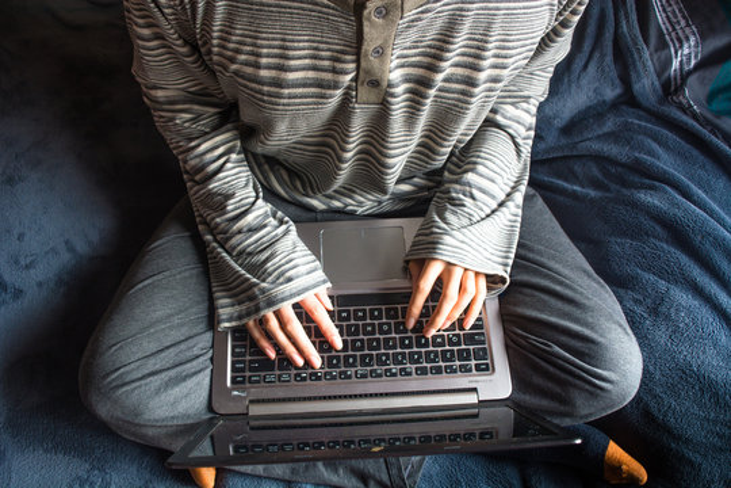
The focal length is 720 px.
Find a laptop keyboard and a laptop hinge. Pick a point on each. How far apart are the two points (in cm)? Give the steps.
Laptop keyboard: pixel (368, 347), depth ≈ 80.3 cm
Laptop hinge: pixel (363, 403), depth ≈ 78.1 cm
Difference in the image plane ≈ 5.7 cm
Depth difference = 80.3 − 78.1 = 2.2 cm
Straight-line distance = √(difference in the image plane² + depth difference²) = √(5.7² + 2.2²) = 6.1 cm
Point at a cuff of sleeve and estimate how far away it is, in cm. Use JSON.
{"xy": [469, 252], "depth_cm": 77.3}
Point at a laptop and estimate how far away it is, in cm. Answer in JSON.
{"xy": [367, 373], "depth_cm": 79.4}
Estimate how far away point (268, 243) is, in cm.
78.1
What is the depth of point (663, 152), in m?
1.00
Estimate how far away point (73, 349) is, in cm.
95.5
